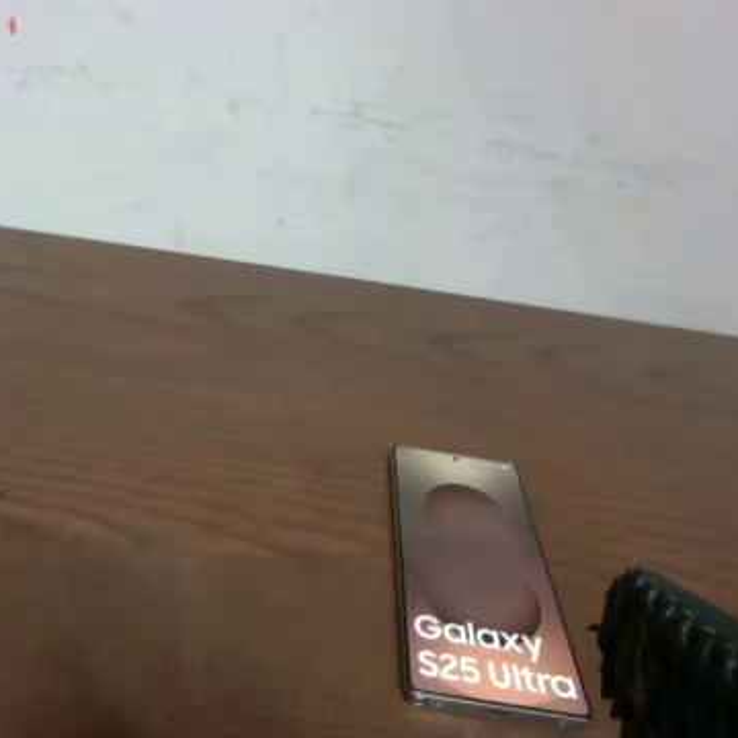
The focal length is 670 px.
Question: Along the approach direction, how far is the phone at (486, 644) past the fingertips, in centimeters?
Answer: 14.2

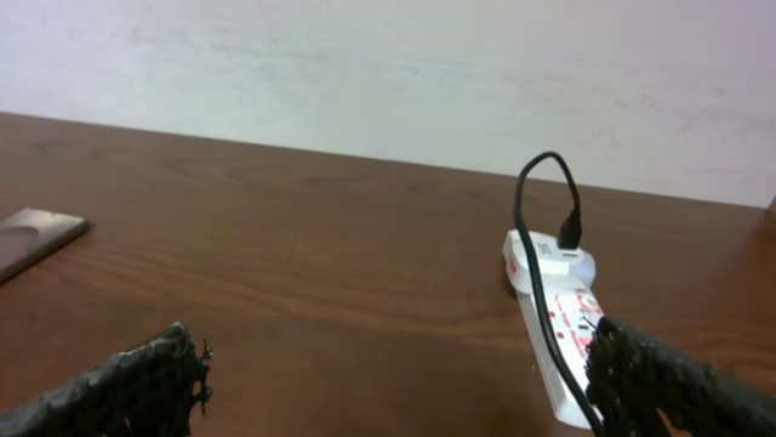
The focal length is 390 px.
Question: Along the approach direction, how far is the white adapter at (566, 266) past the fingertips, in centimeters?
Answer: 21.1

